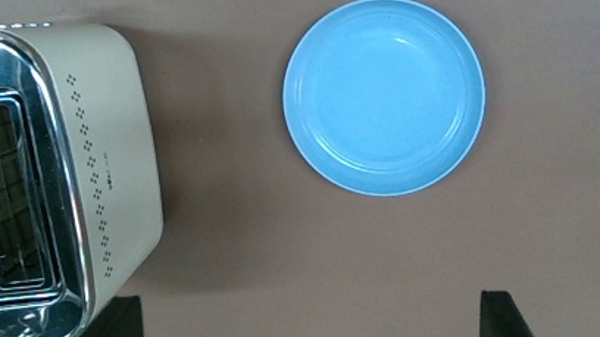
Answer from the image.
Which side edge of the image, right or left, would the toaster reach if pushed sideways along the longest route out? Answer: Right.
In which direction, right or left, would the toaster travel across the frame if it were taken away from the middle? Answer: Left.
